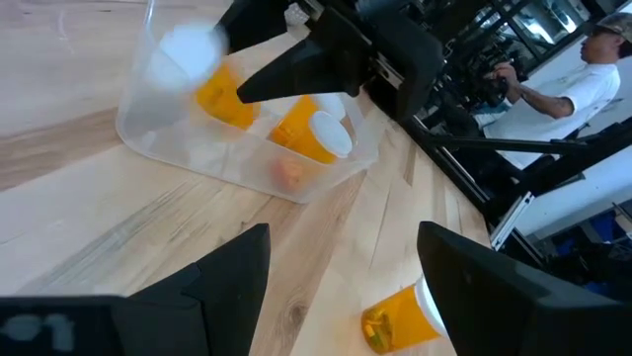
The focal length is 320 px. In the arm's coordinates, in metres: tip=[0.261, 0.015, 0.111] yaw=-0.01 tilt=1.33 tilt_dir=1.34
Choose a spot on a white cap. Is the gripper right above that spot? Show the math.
White cap: at (330, 133)
Spot straight below the gripper: (185, 350)
Gap right in the picture ≈ 0.034 m
Gap up in the picture ≈ 0.161 m
Picture right, in the arm's axes = (cos(yaw), sin(yaw)) = (cos(-0.01), sin(-0.01)) = (1.000, -0.010)
Picture up, in the arm's axes = (-sin(yaw), cos(yaw)) = (0.010, 1.000)
Move = gap right · picture right + gap up · picture up = 0.034 · (1.000, -0.010) + 0.161 · (0.010, 1.000) = (0.036, 0.161) m
New position = tip + move = (0.261, 0.015) + (0.036, 0.161) = (0.297, 0.176) m
Distance to move = √(0.036² + 0.161²) = 0.165 m
Lined up (within 0.02 m)? 0.165 ≥ 0.02, so no
